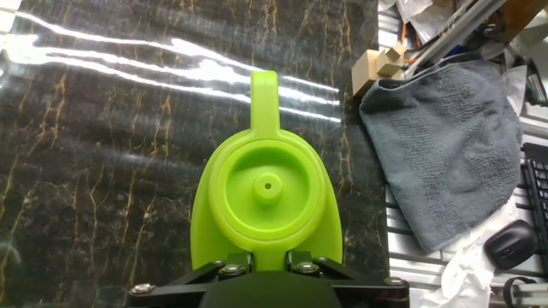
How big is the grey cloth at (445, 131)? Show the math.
Actual size: about 27.6 cm
Endpoints: (421, 72), (482, 220)
Apparent size = sqrt((482 - 421)^2 + (220 - 72)^2) = 160 px
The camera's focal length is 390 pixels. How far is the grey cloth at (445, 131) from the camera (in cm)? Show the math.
Depth = focal length * actual size / apparent size = 390 * 27.6 / 160 = 67.3 cm
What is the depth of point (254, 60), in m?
0.667
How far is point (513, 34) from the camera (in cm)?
80.0
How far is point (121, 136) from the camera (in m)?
0.554
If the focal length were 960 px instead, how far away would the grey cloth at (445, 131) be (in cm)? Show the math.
Depth = focal length * actual size / apparent size = 960 * 27.6 / 160 = 165.6 cm
